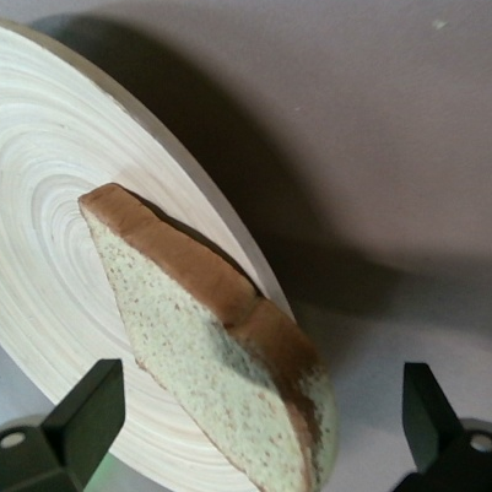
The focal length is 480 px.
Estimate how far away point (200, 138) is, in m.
0.204
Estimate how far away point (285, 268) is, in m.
0.214
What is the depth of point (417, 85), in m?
0.146
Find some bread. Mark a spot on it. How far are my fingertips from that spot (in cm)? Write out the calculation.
Where the fingertips would meet: at (267, 372), depth ≈ 16.4 cm
Bread: at (215, 344), depth ≈ 16.3 cm
Ahead = object depth − fingertip depth = 16.3 − 16.4 = -0.1 cm
Right of the fingertips ≈ -1.8 cm
Down from the fingertips ≈ -1.0 cm
Total distance = √(ahead² + right² + down²) = √((-0.1)² + (-1.8)² + (-1.0)²) = 2.1 cm
